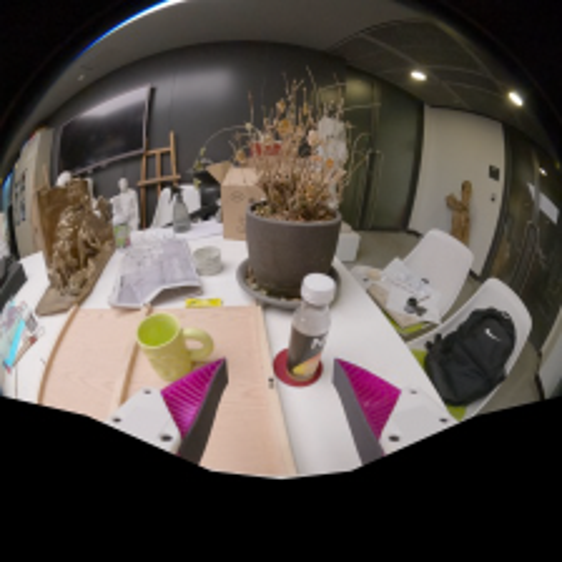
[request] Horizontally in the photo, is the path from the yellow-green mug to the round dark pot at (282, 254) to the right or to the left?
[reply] right
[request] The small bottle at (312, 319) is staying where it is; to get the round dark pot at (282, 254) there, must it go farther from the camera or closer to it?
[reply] closer
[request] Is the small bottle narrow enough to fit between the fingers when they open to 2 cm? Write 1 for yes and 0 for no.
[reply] 0
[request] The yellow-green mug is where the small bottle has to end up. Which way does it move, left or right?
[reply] left
